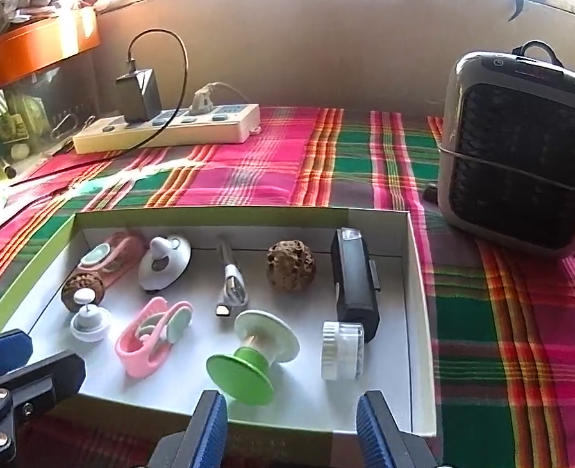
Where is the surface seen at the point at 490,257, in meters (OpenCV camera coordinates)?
(0.139, 0.011, 0.246)

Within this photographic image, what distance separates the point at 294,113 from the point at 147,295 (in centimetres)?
35.3

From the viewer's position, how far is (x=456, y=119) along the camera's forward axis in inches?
9.17

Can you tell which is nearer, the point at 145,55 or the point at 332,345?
the point at 332,345

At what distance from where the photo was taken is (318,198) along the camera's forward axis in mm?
322

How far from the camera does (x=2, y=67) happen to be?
0.445 m

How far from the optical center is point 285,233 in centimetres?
25.3

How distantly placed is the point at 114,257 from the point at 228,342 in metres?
0.103

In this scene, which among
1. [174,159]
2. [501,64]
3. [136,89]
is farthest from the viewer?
[136,89]

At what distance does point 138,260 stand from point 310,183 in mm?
159

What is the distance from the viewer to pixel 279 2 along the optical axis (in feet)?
1.709

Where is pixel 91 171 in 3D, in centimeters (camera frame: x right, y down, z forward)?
(-23.3, -8.2, 43.0)

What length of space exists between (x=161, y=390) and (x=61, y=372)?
61 mm

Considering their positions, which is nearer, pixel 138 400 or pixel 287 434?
pixel 287 434

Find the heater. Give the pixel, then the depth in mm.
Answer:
(525,154), 212 mm

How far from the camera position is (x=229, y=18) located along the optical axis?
550 millimetres

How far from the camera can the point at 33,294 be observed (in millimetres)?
222

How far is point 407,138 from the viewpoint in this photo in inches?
17.04
